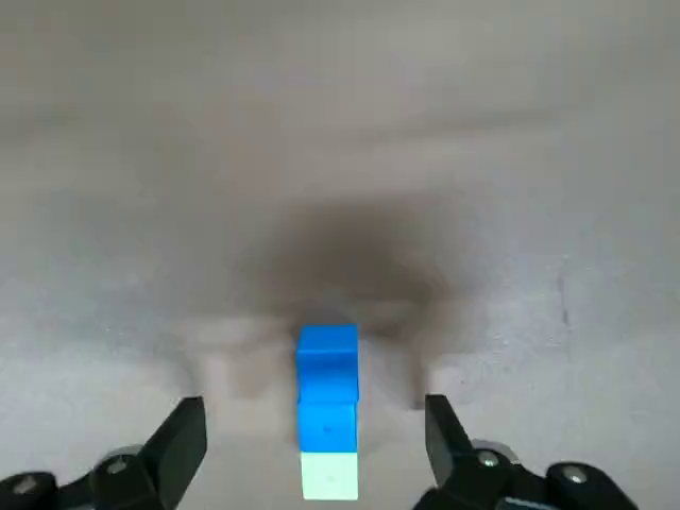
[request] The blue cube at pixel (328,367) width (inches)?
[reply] 0.7 in
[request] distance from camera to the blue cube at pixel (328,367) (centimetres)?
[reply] 12.9 cm
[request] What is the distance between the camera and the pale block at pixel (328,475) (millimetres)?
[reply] 137 mm
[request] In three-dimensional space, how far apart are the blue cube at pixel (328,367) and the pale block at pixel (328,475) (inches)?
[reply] 1.5 in
